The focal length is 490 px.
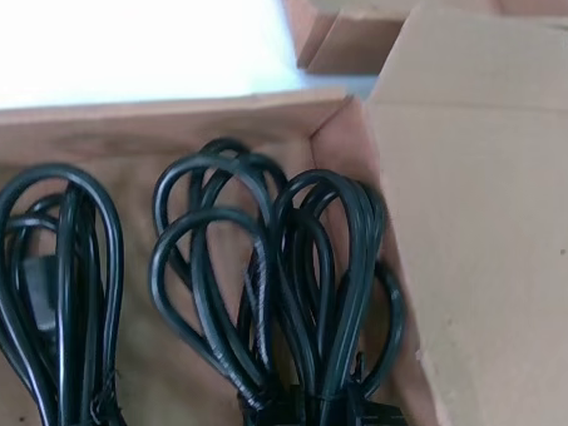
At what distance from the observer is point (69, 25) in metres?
0.261

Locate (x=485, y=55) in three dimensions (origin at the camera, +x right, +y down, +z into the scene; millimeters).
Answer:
(109, -85, 264)

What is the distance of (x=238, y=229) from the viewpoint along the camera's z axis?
251mm

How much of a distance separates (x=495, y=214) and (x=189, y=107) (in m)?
0.163

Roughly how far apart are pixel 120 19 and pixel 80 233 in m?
0.131

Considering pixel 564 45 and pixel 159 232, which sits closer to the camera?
pixel 159 232

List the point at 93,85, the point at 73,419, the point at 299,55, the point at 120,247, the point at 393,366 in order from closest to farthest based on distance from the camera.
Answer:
1. the point at 73,419
2. the point at 120,247
3. the point at 393,366
4. the point at 93,85
5. the point at 299,55

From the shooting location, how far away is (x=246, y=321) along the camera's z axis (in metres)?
0.211

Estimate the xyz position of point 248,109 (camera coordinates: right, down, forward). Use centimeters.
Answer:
(-1.6, -4.6, 22.2)

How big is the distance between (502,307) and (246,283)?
127mm

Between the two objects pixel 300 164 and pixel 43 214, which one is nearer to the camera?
pixel 43 214

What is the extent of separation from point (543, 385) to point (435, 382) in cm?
6.7

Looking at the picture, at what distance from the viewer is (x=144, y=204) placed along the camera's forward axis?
9.52 inches

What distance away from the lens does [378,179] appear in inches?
9.03

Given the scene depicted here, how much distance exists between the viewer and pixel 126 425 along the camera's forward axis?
7.86 inches

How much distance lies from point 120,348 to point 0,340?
4.8cm

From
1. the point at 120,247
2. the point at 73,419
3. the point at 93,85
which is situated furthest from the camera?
the point at 93,85

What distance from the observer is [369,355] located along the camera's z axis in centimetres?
23.5

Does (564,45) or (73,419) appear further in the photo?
(564,45)

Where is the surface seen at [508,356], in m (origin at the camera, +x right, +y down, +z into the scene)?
(0.109, 0.070, 0.231)

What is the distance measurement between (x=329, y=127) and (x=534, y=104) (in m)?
0.132

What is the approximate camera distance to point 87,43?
10.30 inches

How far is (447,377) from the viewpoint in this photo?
0.700ft
